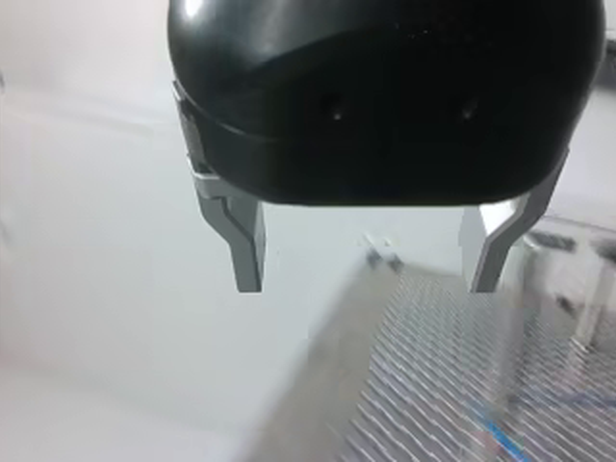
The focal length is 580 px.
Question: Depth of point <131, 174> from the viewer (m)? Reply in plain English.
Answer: Estimated at 1.38 meters.

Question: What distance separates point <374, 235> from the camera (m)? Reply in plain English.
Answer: The depth is 1.26 meters.

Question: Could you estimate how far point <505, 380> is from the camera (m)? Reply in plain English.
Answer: It's about 0.49 meters away.

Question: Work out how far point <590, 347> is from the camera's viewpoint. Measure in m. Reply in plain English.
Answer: Approximately 0.59 meters.

